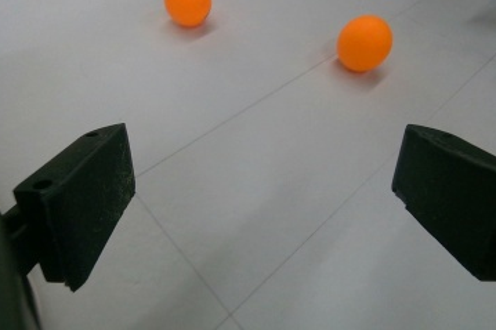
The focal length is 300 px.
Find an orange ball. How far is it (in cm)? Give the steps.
Position in the image: (365, 37)
Opposite edges: (364, 15), (364, 71)
Apparent size = 71 − 15 = 56 px
Physical size ≈ 3.9 cm
Depth = focal length × physical size / apparent size = 300 × 3.9 / 56 = 20.9 cm
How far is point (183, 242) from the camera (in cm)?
15.6
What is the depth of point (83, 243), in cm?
7.0
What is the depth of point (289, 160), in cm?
19.0
